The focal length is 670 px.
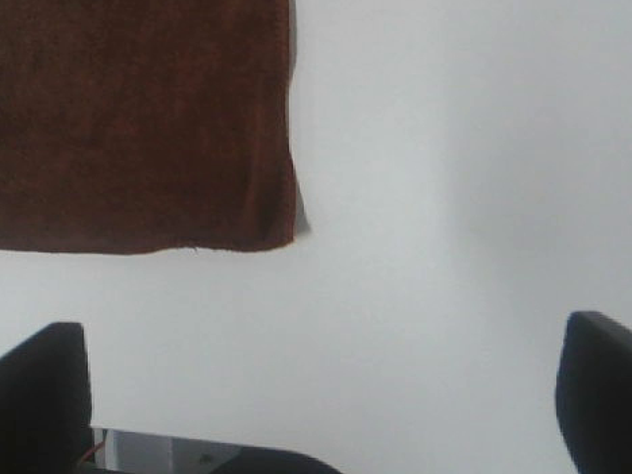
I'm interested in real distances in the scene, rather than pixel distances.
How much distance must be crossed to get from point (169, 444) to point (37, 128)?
0.157 metres

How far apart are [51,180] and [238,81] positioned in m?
0.105

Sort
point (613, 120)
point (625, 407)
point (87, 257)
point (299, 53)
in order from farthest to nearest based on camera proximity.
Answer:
point (87, 257) → point (299, 53) → point (613, 120) → point (625, 407)

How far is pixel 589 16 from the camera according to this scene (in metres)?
0.230

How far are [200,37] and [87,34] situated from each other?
2.28 inches

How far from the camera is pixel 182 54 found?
284 mm

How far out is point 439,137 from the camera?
9.95 inches

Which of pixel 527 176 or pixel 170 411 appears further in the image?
pixel 170 411

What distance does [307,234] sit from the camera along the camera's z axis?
0.276 m

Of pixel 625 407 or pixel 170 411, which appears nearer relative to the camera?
pixel 625 407

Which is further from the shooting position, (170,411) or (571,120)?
(170,411)

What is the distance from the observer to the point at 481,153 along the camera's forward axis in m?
0.248

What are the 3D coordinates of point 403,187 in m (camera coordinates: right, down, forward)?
(0.034, -0.019, 0.260)

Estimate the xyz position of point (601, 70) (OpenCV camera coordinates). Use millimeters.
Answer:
(98, -57, 231)

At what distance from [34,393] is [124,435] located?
23.5 centimetres

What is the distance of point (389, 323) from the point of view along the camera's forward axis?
0.877ft

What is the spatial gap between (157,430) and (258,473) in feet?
0.169

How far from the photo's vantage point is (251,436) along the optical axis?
0.969 feet

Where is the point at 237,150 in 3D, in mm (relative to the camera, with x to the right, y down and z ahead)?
(-33, -36, 279)

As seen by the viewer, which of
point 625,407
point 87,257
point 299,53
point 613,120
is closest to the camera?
point 625,407

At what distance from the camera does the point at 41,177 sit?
317 millimetres

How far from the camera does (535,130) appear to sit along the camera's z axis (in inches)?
9.46

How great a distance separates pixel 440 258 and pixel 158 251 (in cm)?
12.6
